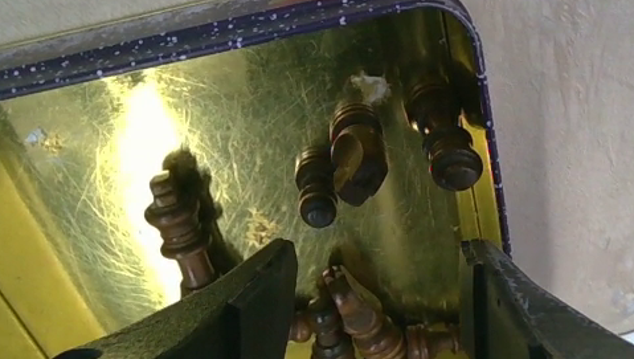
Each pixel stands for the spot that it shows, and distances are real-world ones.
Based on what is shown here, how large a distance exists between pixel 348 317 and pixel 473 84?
0.328ft

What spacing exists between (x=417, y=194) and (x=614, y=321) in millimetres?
112

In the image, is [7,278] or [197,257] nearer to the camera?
[197,257]

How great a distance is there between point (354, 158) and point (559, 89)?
7.8 centimetres

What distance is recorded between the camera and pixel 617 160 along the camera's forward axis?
0.193 metres

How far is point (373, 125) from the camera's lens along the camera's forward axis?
0.579ft

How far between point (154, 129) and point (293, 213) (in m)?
0.053

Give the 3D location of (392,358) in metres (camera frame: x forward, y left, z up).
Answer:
(0.214, -0.029, -0.067)

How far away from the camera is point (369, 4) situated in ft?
0.399

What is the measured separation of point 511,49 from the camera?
0.574 feet

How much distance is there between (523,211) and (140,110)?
136 millimetres

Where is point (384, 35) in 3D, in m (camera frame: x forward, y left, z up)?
(0.172, -0.021, 0.044)

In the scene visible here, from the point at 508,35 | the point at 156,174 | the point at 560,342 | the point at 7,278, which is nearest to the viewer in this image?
the point at 560,342

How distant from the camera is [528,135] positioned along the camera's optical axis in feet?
0.621

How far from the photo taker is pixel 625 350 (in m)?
0.079

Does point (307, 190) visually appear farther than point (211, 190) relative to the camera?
No

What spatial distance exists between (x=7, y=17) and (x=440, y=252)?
0.157 m

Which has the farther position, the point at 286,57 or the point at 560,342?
the point at 286,57

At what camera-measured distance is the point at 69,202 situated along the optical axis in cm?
20.5

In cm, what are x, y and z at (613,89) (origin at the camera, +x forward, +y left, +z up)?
(18.0, -10.1, 3.1)

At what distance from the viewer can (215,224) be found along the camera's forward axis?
0.207 meters

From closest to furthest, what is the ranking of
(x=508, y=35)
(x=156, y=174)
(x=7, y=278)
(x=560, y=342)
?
(x=560, y=342) → (x=508, y=35) → (x=156, y=174) → (x=7, y=278)

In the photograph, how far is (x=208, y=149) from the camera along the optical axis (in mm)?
193
